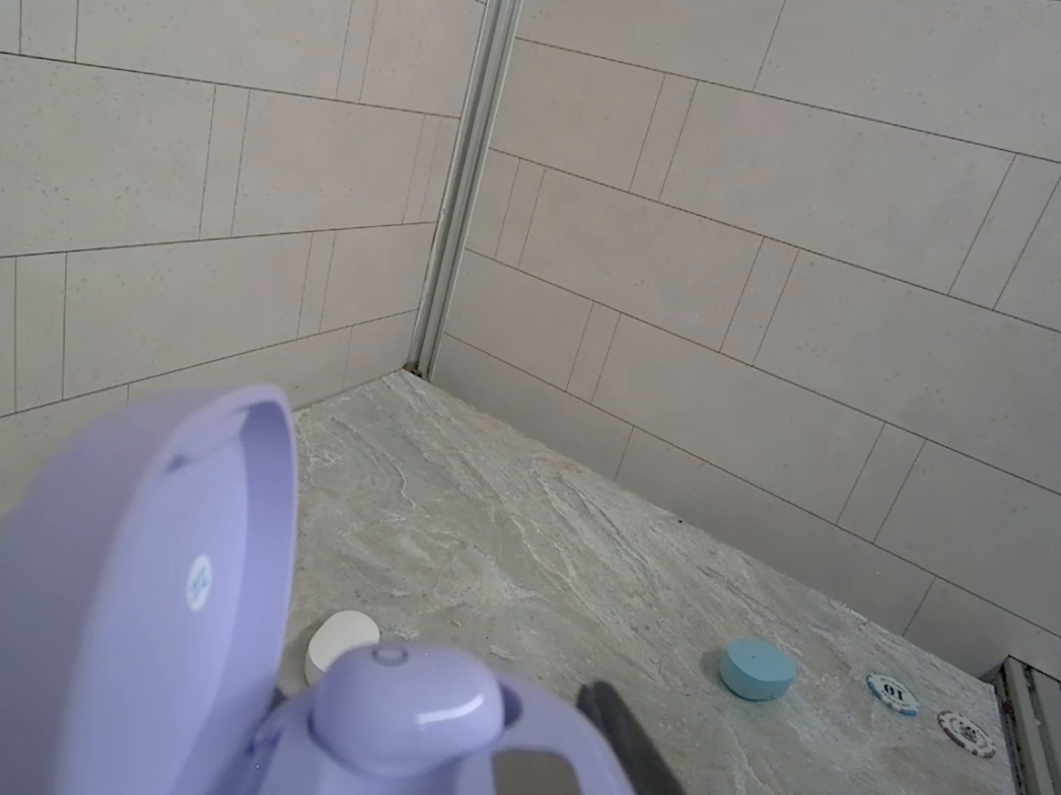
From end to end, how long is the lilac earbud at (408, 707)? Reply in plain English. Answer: Physically, the lilac earbud at (408, 707) is about 2 cm in length.
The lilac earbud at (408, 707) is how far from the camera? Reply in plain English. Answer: Looking through the camera, the lilac earbud at (408, 707) is about 8 cm away.
